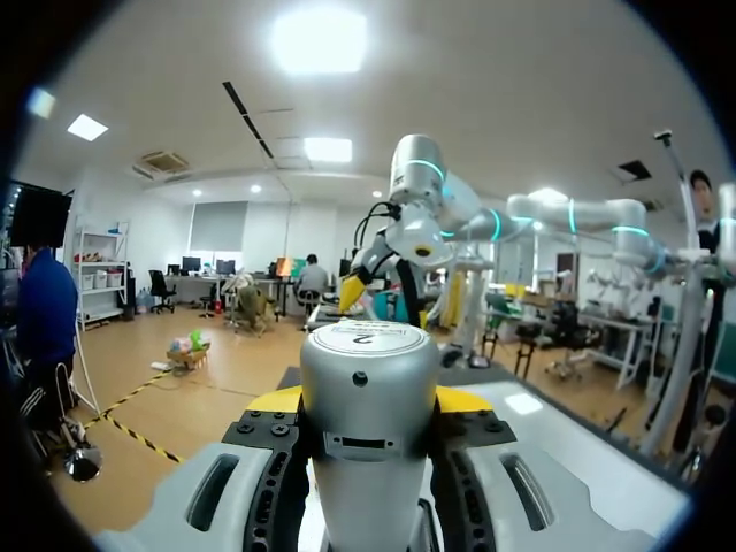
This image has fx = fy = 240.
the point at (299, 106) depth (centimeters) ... 185.1
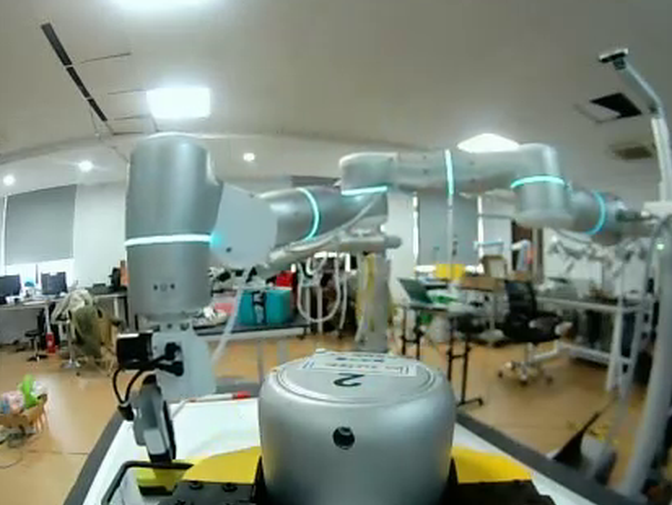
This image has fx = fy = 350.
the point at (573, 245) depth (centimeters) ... 314.5
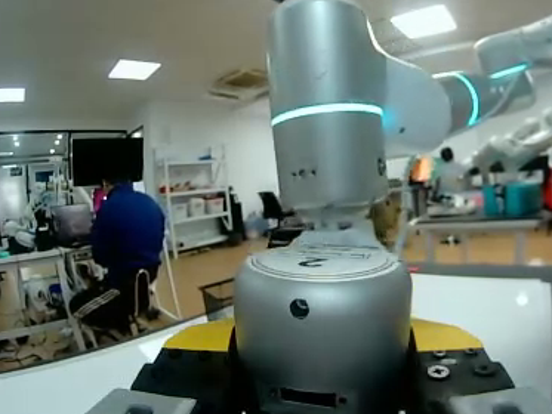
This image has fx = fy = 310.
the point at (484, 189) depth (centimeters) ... 135.3
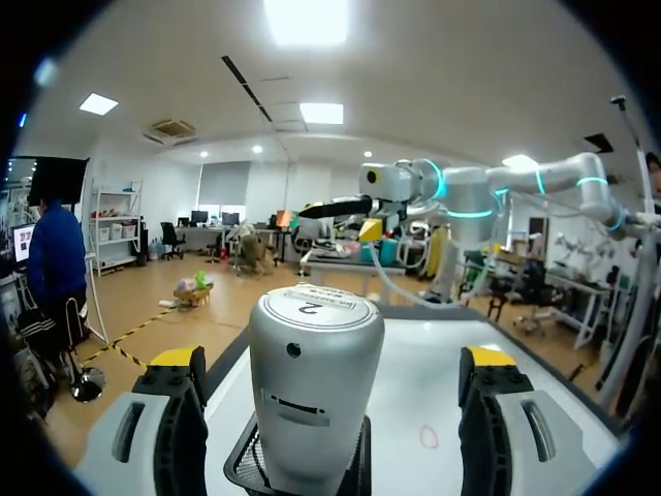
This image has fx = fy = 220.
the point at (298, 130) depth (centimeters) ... 340.4
